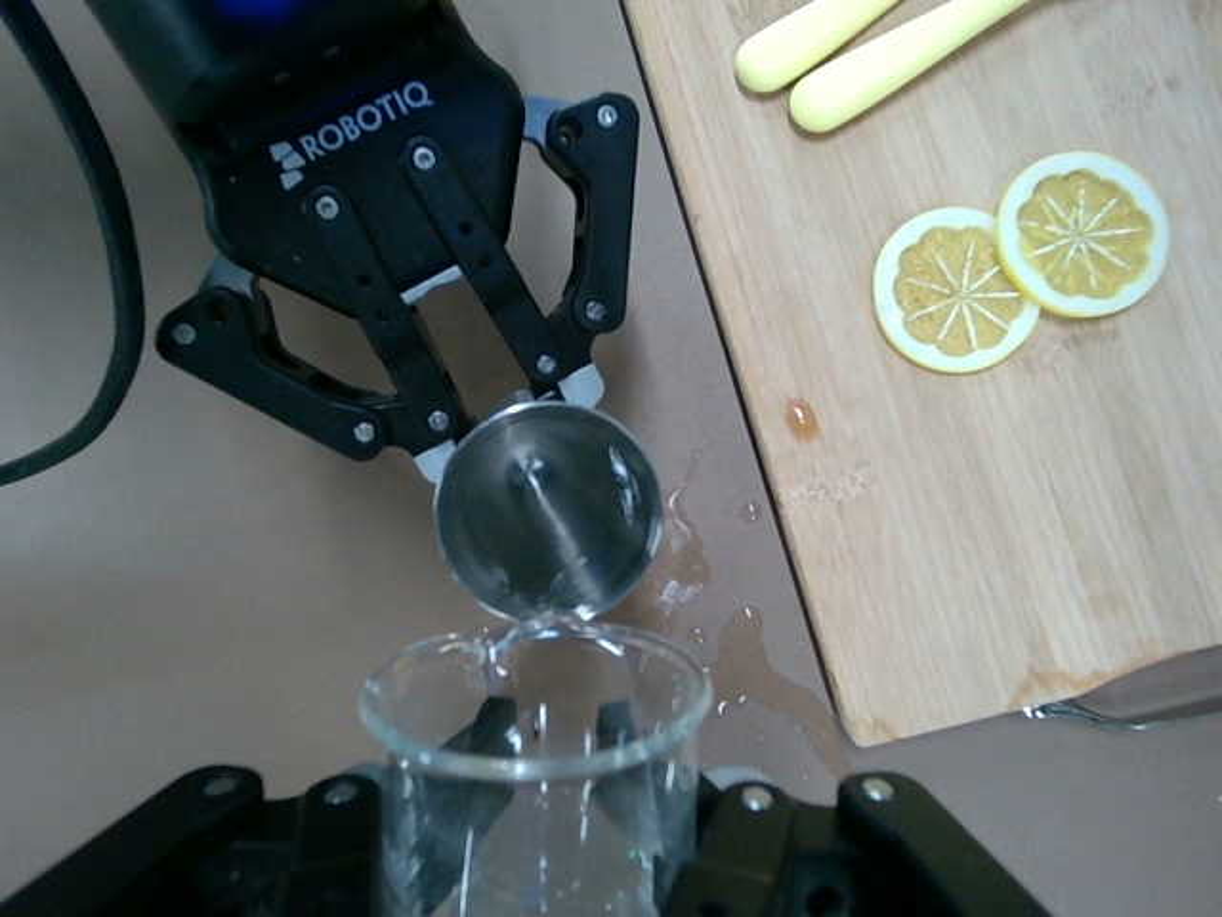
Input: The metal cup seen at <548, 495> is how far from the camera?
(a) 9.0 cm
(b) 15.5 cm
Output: (b) 15.5 cm
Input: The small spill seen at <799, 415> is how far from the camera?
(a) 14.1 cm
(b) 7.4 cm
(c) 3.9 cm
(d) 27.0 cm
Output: (d) 27.0 cm
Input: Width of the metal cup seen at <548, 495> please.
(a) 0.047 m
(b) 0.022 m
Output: (a) 0.047 m
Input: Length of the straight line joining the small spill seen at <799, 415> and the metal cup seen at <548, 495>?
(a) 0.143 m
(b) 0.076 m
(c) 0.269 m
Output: (a) 0.143 m
